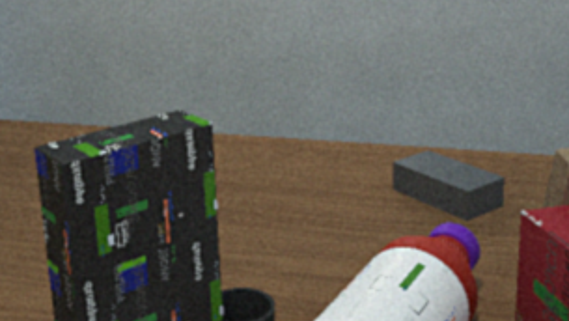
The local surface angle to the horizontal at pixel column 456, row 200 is 90 deg.
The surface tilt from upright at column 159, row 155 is 0 deg.
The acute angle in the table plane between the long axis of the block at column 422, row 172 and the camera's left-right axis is 52 deg.
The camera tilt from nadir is 69 deg.
